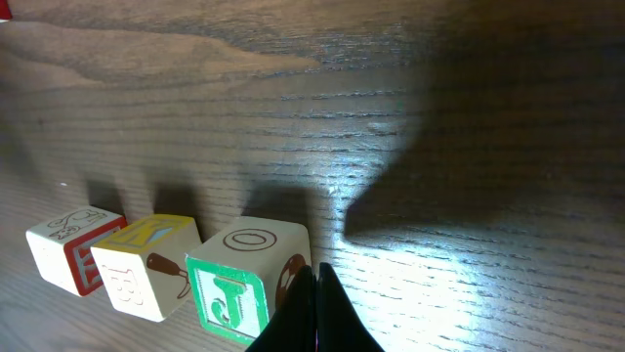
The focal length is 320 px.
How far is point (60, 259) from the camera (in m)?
0.140
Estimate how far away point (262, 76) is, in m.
0.100
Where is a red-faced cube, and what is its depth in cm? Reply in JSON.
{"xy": [62, 239], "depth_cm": 13.9}
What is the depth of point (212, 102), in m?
0.111
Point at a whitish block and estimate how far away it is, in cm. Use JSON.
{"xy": [244, 265], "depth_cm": 9.0}
